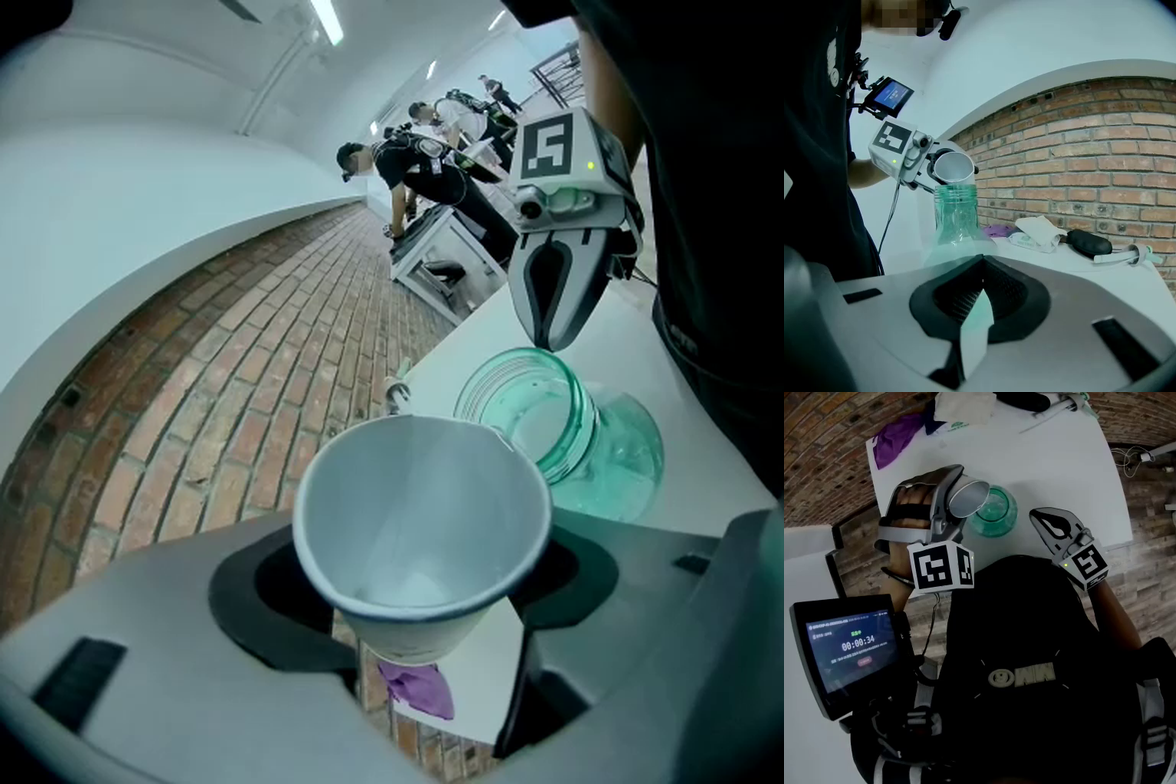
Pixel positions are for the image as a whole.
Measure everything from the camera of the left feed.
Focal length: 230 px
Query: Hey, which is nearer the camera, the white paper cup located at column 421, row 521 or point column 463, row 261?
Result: white paper cup located at column 421, row 521
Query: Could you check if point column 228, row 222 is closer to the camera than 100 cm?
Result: yes
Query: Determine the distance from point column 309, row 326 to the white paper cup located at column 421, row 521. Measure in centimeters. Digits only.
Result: 74.5
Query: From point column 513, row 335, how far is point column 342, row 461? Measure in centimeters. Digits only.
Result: 44.0
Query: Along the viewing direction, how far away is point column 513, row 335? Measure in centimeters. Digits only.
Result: 41.7
